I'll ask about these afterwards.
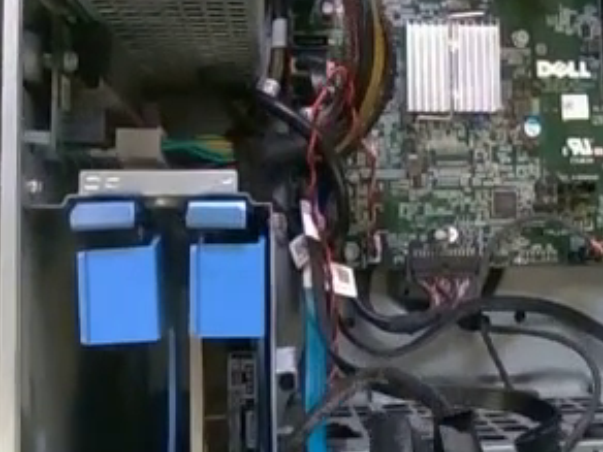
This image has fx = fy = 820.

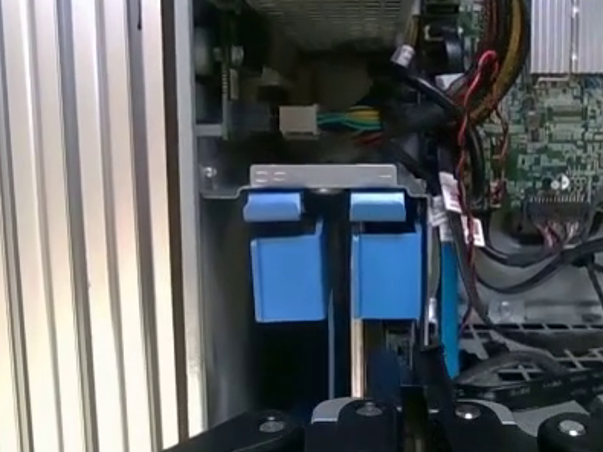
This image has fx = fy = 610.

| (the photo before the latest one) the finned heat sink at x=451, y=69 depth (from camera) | 36.8 cm. |
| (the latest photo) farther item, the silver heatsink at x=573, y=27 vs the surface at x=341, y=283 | The silver heatsink at x=573, y=27. |
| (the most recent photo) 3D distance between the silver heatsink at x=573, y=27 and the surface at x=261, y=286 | 21.2 cm. |
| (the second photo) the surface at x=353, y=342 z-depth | 19.5 cm. |
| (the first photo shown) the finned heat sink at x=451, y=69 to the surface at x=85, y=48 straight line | 17.5 cm. |
